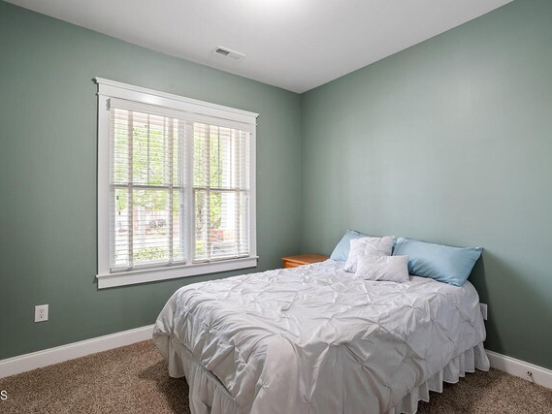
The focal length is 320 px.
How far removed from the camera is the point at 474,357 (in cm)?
234

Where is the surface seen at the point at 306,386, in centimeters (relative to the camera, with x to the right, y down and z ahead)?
(12, 74, 129)

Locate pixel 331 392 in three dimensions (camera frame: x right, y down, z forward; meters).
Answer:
(0.23, 0.78, 1.33)

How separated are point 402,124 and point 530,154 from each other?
1111 millimetres

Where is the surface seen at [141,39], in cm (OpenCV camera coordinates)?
(-121, -152, 289)

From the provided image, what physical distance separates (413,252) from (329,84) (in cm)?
229

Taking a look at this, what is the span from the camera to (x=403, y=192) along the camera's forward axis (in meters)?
3.04

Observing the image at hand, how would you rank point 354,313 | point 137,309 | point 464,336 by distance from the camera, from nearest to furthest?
point 354,313 → point 464,336 → point 137,309

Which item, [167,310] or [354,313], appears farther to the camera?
[167,310]

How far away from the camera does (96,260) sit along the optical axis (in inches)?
109

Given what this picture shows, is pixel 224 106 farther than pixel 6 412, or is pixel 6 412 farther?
pixel 224 106

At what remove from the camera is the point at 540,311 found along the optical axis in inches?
85.9

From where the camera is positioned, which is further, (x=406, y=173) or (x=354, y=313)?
(x=406, y=173)

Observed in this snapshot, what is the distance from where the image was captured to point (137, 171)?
2.95 meters

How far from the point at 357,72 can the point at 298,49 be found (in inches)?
32.2

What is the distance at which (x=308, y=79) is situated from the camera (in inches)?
148

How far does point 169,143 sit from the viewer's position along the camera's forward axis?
10.3ft

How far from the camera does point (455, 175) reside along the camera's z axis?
2.64m

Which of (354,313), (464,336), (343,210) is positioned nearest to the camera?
(354,313)

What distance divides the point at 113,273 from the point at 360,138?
9.19 ft

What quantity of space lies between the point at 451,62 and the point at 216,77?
7.59ft

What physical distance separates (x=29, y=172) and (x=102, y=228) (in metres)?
0.67

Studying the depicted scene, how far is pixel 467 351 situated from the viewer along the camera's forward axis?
7.33ft
